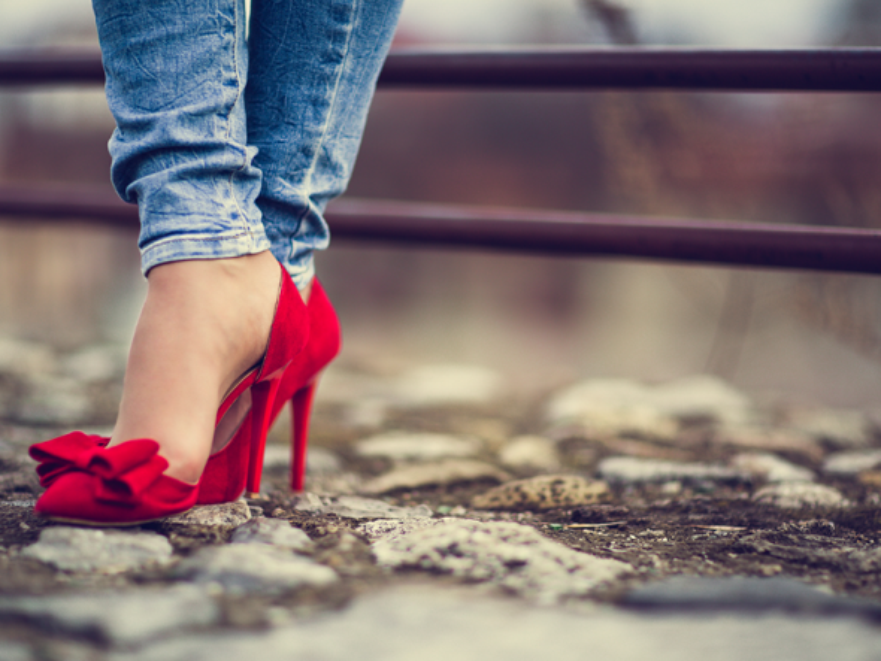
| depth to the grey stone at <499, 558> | 25.6 inches |
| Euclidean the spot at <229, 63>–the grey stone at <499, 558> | 16.3 inches |
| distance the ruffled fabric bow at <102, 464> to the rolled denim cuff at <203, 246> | 6.9 inches |
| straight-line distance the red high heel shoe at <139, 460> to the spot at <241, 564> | 4.4 inches |
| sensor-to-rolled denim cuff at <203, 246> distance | 28.7 inches |
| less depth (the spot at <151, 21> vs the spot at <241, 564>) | The spot at <241, 564> |
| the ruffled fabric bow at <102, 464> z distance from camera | 26.1 inches |
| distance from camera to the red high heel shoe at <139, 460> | 26.2 inches |
